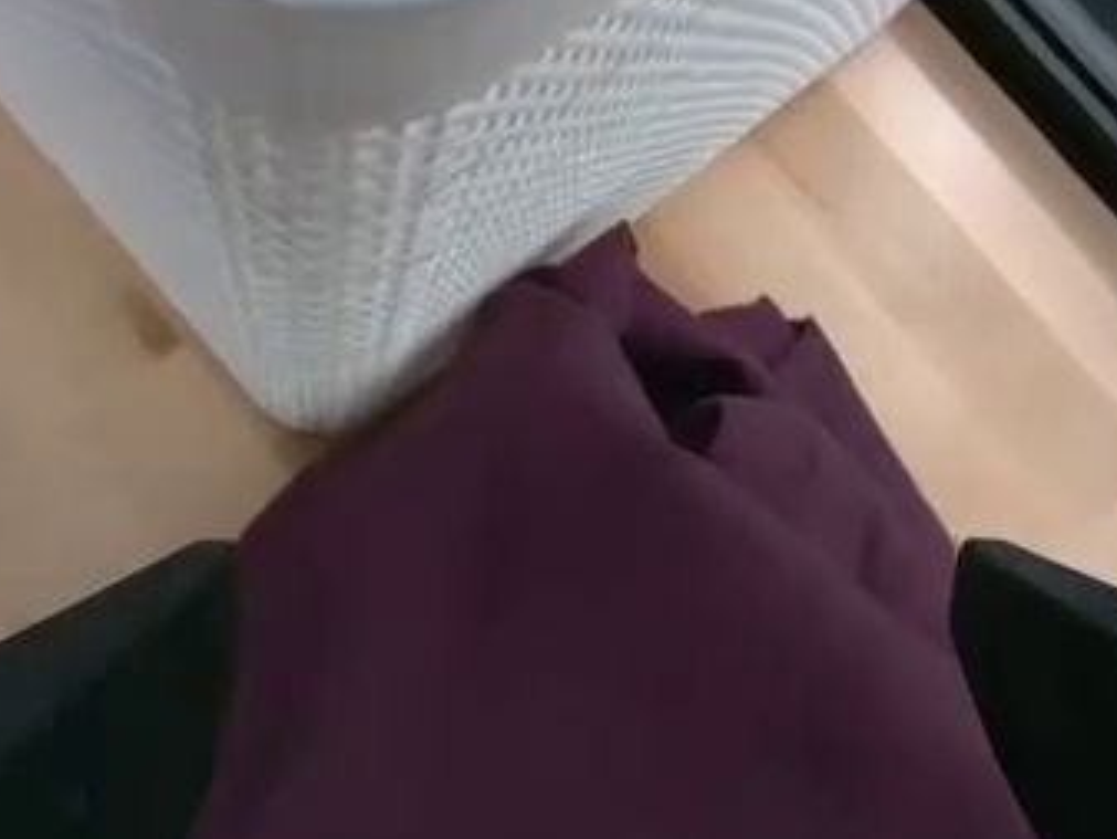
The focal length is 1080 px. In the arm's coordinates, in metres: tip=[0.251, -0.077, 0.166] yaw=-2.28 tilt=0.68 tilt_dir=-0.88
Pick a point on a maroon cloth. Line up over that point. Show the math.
Maroon cloth: pixel (628, 651)
Going straight down, the gripper lands at: (503, 686)
Gap right in the picture ≈ 0.022 m
Gap up in the picture ≈ 0.006 m
Picture right, in the arm's axes = (cos(yaw), sin(yaw)) = (cos(-2.28), sin(-2.28)) = (-0.651, -0.759)
Picture up, in the arm's axes = (-sin(yaw), cos(yaw)) = (0.759, -0.651)
Move = gap right * picture right + gap up * picture up = 0.022 * (-0.651, -0.759) + 0.006 * (0.759, -0.651) = (-0.010, -0.021) m
Goal = tip + move = (0.251, -0.077) + (-0.010, -0.021) = (0.241, -0.098) m
Distance to move = sqrt((-0.010)^2 + (-0.021)^2) = 0.023 m
Already lined up (within 0.02 m)? 0.023 >= 0.02, so no
